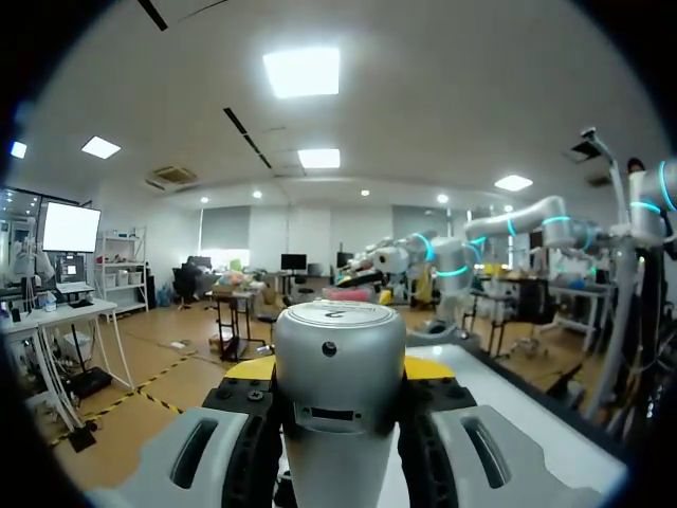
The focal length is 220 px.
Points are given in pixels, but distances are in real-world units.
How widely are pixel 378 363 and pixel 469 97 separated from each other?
251.8 cm

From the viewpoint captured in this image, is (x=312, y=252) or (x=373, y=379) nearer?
(x=373, y=379)

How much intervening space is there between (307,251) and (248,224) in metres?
1.530

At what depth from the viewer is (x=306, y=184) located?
13.525 feet

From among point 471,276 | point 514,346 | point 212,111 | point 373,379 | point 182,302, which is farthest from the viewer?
point 182,302

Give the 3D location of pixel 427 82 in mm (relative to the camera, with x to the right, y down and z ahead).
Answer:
(760, -1626, 1433)

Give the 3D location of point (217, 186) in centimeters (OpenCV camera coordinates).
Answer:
(-251.0, -149.1, 377.5)

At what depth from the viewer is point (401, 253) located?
0.612m

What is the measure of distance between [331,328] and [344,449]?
0.051 metres

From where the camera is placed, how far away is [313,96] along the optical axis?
1.752m

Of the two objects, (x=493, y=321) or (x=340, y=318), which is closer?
(x=340, y=318)

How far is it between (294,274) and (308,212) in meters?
1.395

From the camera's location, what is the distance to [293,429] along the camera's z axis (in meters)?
0.070

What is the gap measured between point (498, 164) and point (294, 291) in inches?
180.00

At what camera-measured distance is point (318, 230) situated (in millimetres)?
4778

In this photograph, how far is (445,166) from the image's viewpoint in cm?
323.2

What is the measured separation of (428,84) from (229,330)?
366.6cm

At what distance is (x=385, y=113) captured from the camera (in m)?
2.040

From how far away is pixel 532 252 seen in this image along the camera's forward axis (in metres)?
3.987

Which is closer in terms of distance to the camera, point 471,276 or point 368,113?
point 471,276

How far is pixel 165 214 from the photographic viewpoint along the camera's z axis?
3.785 m

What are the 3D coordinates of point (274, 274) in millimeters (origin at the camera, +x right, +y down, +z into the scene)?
(-1440, 268, 4516)

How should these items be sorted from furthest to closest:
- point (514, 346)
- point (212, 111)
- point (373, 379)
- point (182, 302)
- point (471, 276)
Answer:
point (182, 302), point (514, 346), point (212, 111), point (471, 276), point (373, 379)
